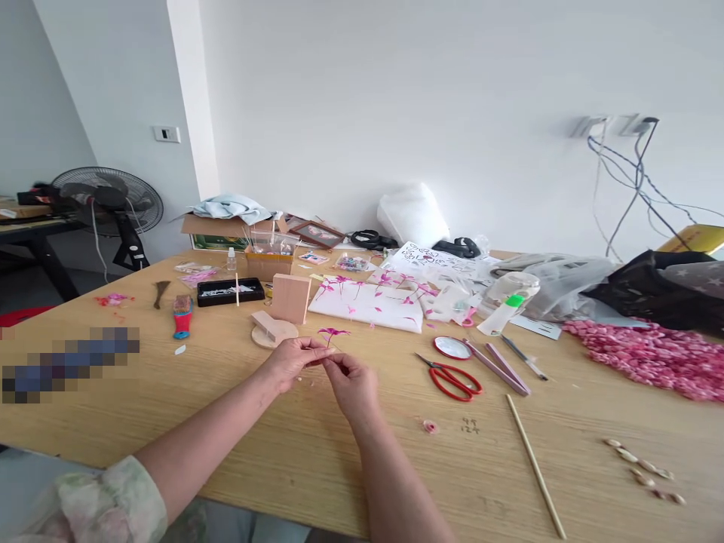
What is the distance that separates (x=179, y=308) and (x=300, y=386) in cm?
33.1

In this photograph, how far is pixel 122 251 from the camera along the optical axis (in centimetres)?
117.0

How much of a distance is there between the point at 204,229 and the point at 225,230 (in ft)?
0.254

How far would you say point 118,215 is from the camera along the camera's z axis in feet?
2.696

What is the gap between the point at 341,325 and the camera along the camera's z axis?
544mm

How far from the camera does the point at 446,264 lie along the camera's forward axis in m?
1.037

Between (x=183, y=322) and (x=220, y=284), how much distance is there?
0.180 metres

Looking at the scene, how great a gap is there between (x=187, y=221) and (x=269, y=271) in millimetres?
410

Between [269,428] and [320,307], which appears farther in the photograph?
[320,307]

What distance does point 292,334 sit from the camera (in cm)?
46.1

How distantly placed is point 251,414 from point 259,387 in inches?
1.45

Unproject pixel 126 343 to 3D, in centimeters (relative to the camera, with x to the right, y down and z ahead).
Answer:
(-43.8, 18.2, 35.7)

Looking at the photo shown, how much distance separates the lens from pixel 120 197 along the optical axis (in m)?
0.805

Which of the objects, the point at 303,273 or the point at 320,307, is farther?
the point at 303,273

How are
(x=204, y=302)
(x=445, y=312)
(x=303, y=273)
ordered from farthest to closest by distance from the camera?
(x=303, y=273)
(x=445, y=312)
(x=204, y=302)

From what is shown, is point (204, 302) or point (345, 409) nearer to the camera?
point (345, 409)

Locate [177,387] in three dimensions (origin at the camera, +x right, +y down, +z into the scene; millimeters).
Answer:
(-284, 241, 313)

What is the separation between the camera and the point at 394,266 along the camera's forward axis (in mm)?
905

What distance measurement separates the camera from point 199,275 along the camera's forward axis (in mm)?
625

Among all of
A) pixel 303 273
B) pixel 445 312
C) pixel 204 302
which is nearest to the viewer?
pixel 204 302

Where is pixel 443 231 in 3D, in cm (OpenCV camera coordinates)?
(37.2, -25.5, 124.6)

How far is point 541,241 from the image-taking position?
1.245 metres

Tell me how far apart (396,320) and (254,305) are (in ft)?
1.135
